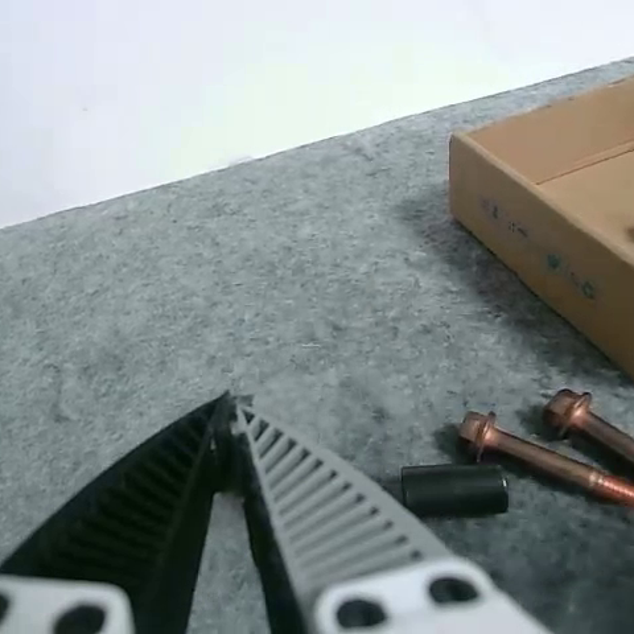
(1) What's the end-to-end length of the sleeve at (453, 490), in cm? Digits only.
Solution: 3.4
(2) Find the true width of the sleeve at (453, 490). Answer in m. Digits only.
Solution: 0.017
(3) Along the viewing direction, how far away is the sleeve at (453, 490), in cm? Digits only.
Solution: 20.0
